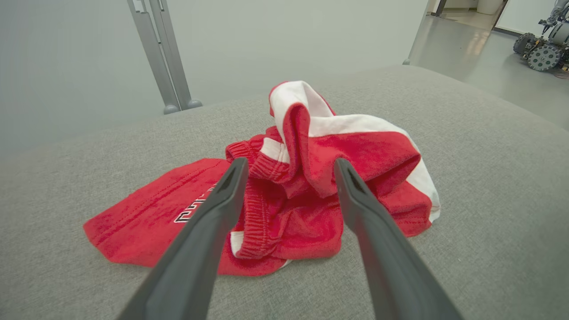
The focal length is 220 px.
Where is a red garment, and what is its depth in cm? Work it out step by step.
Location: (289, 228)
Edges: (84, 228), (412, 142)
Size in the image = √((412 - 84)² + (228 - 142)²) = 339 px
Actual size ≈ 24.7 cm
Distance from the camera = focal length × actual size / size in the image = 220 × 24.7 / 339 = 16.0 cm
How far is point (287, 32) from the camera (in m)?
0.648
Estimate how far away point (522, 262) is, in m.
0.182
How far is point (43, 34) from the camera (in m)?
0.400
